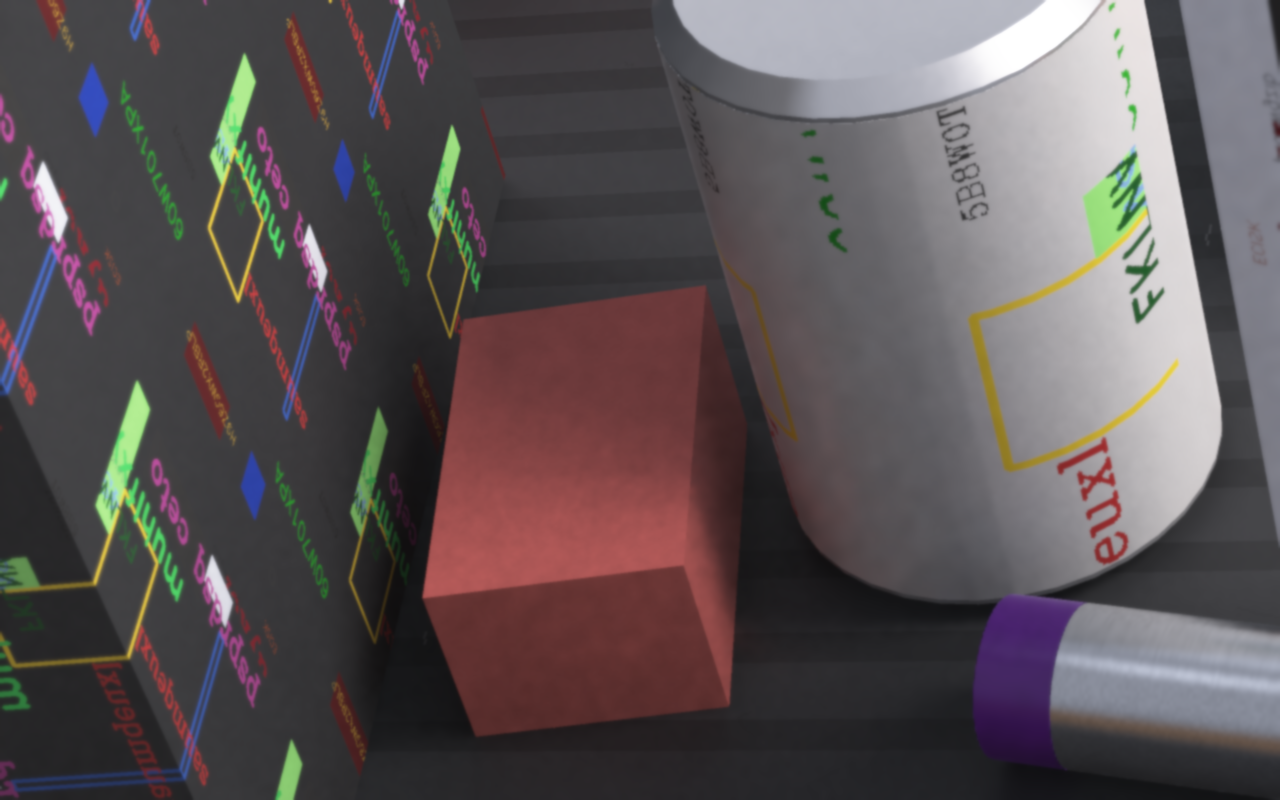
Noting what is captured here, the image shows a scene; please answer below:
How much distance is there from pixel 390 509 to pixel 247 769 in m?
0.087

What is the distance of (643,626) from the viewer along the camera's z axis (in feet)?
2.078

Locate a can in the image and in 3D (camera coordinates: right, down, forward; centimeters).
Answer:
(955, 278), at (4.8, -1.8, 59.7)

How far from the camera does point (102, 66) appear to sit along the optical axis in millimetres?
570

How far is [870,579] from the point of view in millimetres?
650

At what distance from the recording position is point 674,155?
758 millimetres

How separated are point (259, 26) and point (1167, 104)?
187mm

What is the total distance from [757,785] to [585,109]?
0.622ft

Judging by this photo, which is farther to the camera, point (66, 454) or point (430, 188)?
point (430, 188)

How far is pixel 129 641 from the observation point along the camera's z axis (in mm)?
561

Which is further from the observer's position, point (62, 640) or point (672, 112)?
point (672, 112)

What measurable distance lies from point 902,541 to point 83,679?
143 millimetres

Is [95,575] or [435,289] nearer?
[95,575]

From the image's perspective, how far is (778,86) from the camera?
0.582 m

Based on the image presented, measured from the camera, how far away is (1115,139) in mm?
597

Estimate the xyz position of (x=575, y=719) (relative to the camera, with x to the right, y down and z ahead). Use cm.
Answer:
(-1.1, 5.2, 64.9)

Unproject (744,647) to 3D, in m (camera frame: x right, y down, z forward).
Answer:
(0.017, 0.041, 0.654)

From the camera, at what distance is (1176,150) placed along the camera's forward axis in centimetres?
72.3
